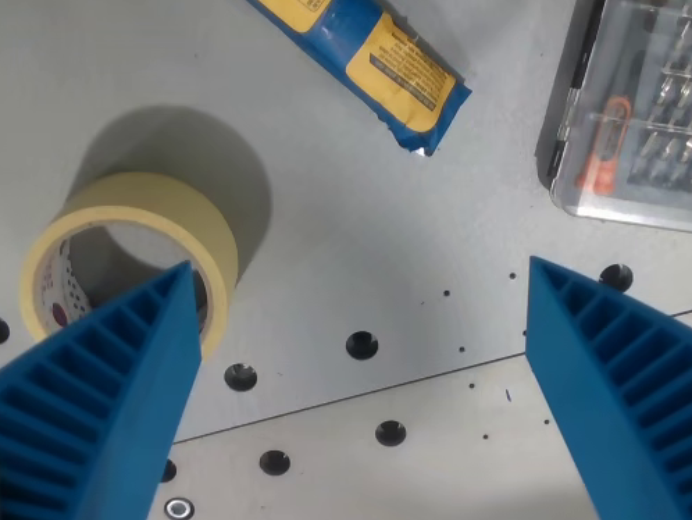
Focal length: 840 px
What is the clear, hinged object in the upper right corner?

A transparent plastic tool case

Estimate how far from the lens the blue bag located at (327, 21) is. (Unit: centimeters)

Approximately 36.3 cm

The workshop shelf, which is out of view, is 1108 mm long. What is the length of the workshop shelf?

The workshop shelf is 1108 mm long.

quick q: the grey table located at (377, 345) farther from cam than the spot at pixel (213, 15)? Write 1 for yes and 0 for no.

1

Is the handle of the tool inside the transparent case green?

No, it is orange.

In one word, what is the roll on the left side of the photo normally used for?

Sticking

